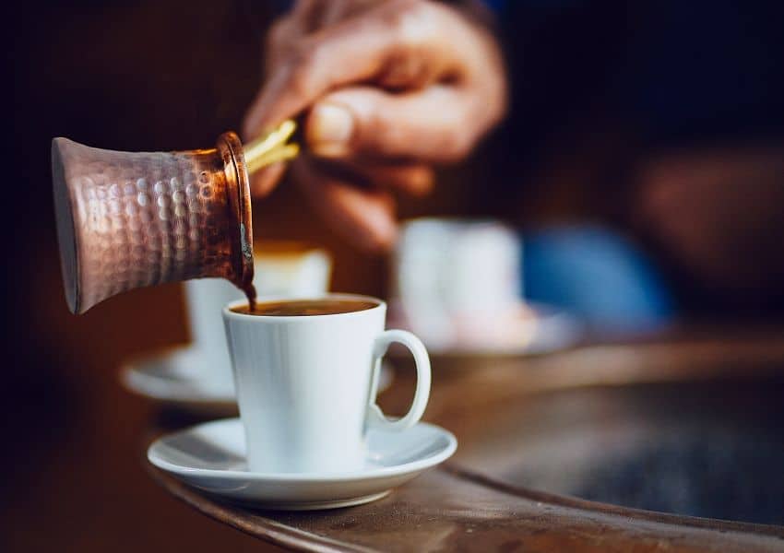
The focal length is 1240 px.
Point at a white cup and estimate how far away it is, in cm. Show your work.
Position in the image: (315, 384)
Edges: (240, 406), (426, 353)
Size in pixels = √((426 − 240)² + (406 − 353)²) = 193 px
Actual size ≈ 8.0 cm
Distance = focal length × actual size / size in pixels = 1240 × 8.0 / 193 = 51.4 cm
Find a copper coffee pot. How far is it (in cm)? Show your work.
Position in the image: (157, 213)
Edges: (59, 241), (297, 152)
Size in pixels = √((297 − 59)² + (241 − 152)²) = 254 px
Actual size ≈ 9.5 cm
Distance = focal length × actual size / size in pixels = 1240 × 9.5 / 254 = 46.4 cm
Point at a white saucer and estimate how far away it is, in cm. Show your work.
Position in the image: (302, 490)
Edges: (155, 465), (454, 452)
Size in pixels = √((454 − 155)² + (465 − 452)²) = 299 px
Actual size ≈ 11.9 cm
Distance = focal length × actual size / size in pixels = 1240 × 11.9 / 299 = 49.4 cm
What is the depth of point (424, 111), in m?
0.761
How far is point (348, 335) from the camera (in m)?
0.510
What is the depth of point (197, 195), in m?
0.467
